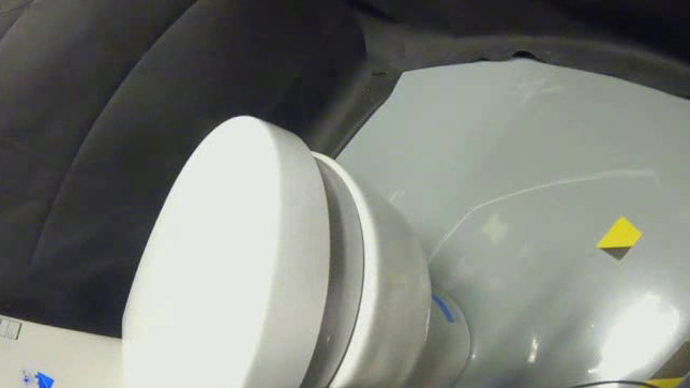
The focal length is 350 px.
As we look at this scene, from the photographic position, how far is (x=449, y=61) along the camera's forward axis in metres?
0.804

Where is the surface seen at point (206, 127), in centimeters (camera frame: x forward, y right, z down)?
(80.1, -32.8, -20.0)

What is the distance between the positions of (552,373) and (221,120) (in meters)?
0.871

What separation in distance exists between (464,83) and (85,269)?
107.6 cm

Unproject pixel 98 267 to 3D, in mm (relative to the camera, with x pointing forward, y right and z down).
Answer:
(761, -665, 195)

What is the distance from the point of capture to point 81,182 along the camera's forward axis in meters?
0.672

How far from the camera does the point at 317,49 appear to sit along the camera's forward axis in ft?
2.881

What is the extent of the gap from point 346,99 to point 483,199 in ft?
1.894

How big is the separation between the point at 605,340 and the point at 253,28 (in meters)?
0.956

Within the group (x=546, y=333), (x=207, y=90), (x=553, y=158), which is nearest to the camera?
(x=546, y=333)

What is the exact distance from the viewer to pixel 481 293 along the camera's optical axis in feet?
1.484

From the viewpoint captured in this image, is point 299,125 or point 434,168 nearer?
point 434,168

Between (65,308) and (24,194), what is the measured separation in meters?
0.415

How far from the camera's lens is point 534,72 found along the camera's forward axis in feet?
1.940

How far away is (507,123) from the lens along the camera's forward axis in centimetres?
58.7

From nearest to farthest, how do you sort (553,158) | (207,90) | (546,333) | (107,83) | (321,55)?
1. (546,333)
2. (553,158)
3. (107,83)
4. (207,90)
5. (321,55)

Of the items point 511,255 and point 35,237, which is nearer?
point 511,255

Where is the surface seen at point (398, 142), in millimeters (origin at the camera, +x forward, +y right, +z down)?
(771, 118, -135)

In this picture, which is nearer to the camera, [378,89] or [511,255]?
[511,255]

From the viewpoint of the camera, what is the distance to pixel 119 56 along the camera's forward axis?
2.011 ft

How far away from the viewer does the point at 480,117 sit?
2.100ft

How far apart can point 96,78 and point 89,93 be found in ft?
0.139

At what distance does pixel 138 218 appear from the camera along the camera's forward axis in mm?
790
